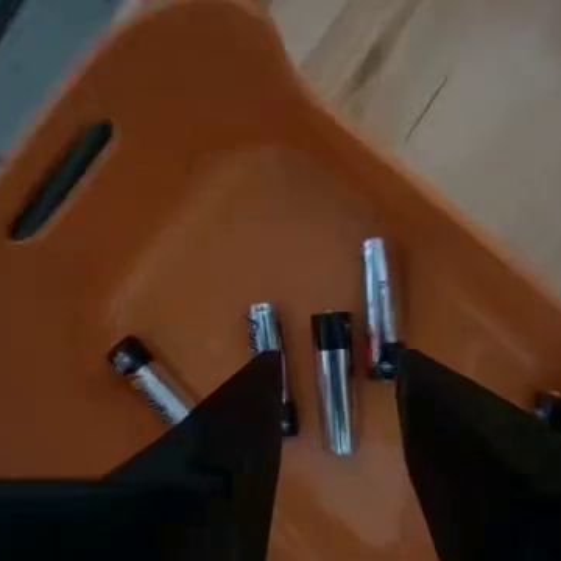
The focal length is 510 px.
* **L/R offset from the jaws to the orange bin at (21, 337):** Left 9.8 cm.
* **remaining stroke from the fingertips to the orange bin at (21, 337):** 5.2 cm.
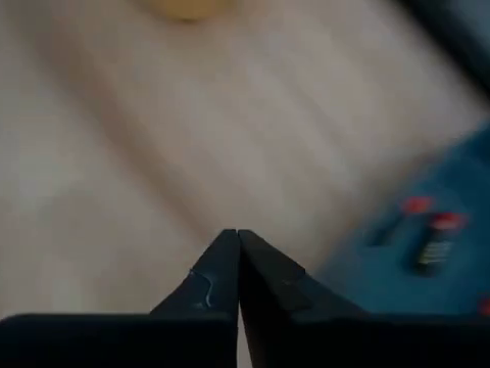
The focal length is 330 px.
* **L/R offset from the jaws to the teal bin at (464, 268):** Right 17.8 cm.
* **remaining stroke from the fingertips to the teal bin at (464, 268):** 10.4 cm.
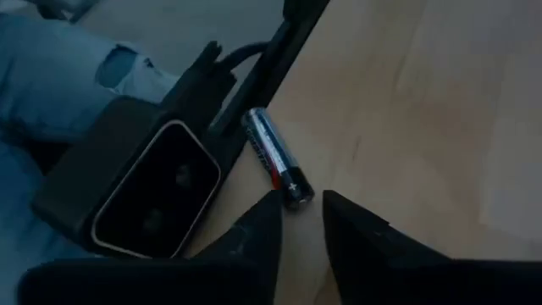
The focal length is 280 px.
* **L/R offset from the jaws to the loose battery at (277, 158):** Left 0.9 cm.
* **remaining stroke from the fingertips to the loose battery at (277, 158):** 1.7 cm.
